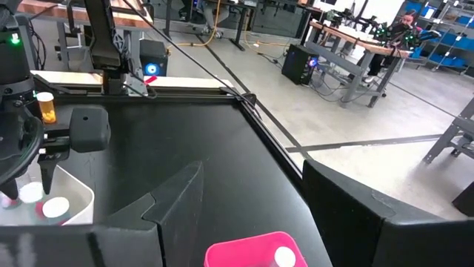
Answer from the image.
Which direction, right or left, would a robot push the pink bin @ (247, 252) to get it to the white cap @ (55, 207)?
left
Up or down in the image: which way must the white cap @ (55, 207) move to reach the pink bin @ (247, 252)?
down
